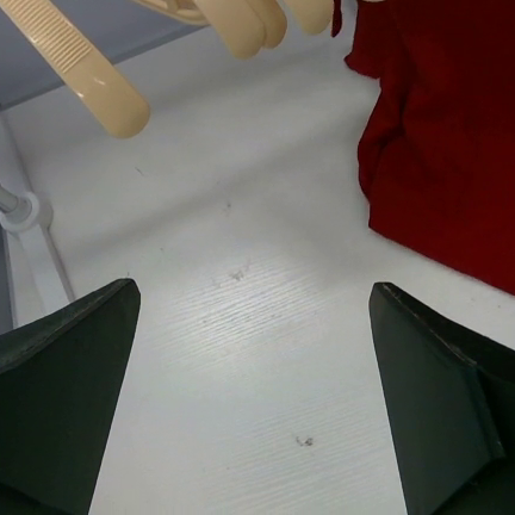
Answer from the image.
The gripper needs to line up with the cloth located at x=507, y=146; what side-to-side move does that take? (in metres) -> 0.238 metres to the right
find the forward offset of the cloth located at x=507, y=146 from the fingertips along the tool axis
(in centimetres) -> Roughly 27.5 centimetres
